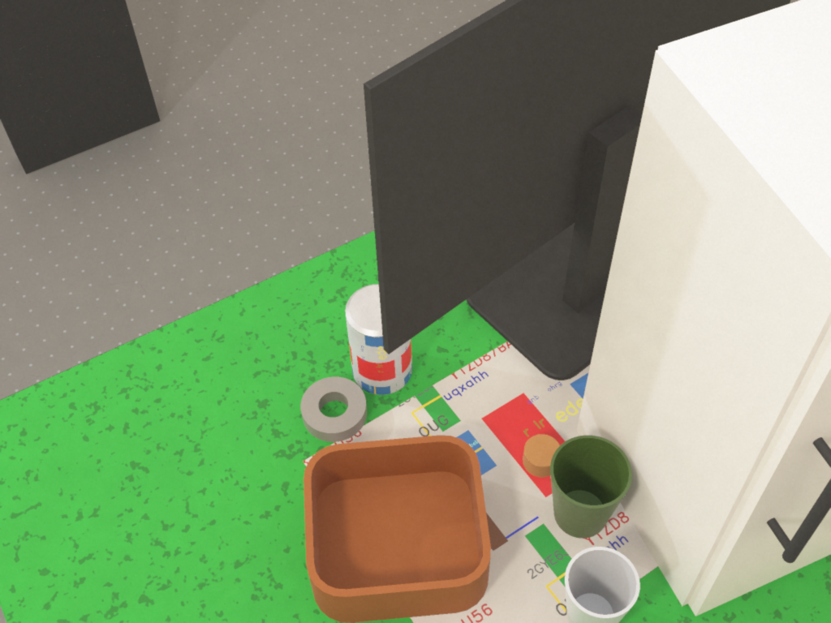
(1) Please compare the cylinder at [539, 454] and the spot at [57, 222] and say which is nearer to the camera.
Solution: The cylinder at [539, 454] is nearer.
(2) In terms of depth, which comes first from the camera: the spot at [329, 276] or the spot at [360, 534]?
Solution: That's the spot at [360, 534].
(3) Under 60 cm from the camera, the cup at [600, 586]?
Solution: no
